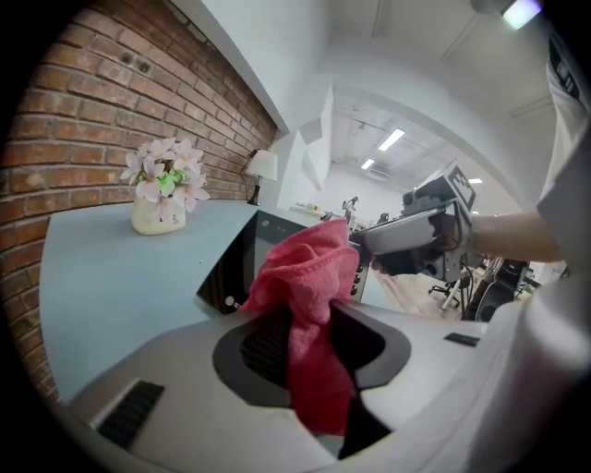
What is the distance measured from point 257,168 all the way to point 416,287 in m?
2.804

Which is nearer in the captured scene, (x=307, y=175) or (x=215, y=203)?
(x=215, y=203)

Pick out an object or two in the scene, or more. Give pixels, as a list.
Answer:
- red cloth (309, 272)

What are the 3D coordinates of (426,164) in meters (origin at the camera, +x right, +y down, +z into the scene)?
(3.369, -1.861, 2.844)

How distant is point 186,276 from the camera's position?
15.1cm

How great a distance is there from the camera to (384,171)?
4055mm

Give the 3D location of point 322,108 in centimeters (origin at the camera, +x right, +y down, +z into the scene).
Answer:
(16.3, -103.7, 92.8)

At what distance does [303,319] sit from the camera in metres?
0.090

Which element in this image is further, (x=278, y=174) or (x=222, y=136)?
(x=278, y=174)

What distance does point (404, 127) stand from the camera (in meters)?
1.973

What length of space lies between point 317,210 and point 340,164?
3.095 m

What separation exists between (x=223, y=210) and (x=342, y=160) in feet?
14.500

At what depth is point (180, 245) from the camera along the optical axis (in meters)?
0.207

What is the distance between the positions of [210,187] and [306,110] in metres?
0.986

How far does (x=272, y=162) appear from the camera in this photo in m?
0.803

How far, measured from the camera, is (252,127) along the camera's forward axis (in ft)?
2.444

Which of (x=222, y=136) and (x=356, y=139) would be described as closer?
(x=222, y=136)

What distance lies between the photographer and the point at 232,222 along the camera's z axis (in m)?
0.422
